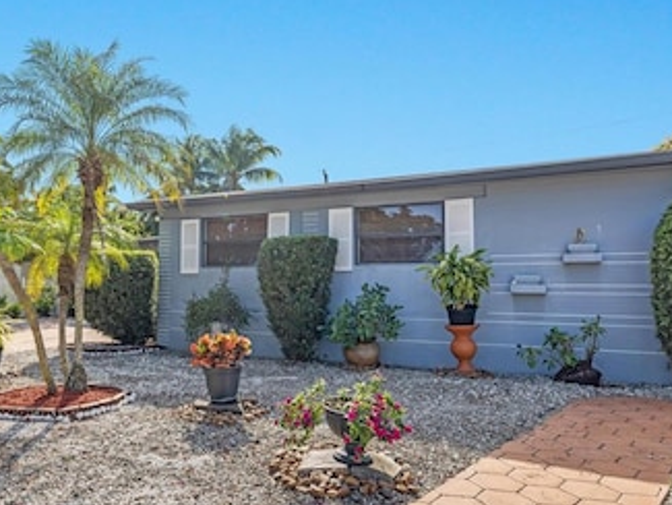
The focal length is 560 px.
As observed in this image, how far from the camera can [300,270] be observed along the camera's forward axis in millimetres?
9407

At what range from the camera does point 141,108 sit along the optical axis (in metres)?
6.98

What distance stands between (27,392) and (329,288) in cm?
523

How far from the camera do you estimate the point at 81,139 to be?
6.71 meters

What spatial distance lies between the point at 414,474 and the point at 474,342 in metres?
5.24

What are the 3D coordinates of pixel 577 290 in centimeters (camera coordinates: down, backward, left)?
(58, -892, -337)

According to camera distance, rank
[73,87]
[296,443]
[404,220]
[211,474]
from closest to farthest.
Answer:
[211,474]
[296,443]
[73,87]
[404,220]

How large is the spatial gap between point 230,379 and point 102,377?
123 inches

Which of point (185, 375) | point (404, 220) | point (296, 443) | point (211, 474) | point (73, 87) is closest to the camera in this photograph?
point (211, 474)

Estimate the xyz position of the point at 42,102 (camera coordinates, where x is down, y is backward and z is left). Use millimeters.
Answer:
(-1894, -6522, 3709)

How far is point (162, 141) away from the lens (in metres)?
7.16

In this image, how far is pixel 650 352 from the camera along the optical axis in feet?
28.3

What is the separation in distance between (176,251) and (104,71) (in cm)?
486

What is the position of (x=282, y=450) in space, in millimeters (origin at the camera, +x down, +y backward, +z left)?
(1663, -4633, 481)

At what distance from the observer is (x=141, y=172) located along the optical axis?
702 centimetres

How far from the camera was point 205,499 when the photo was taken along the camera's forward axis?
3496mm

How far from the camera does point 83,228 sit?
250 inches

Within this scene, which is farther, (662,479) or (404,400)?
(404,400)

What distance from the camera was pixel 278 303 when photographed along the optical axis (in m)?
9.55

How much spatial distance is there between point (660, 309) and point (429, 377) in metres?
2.93

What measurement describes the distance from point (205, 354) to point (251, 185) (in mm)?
18575

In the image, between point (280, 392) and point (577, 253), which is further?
point (577, 253)
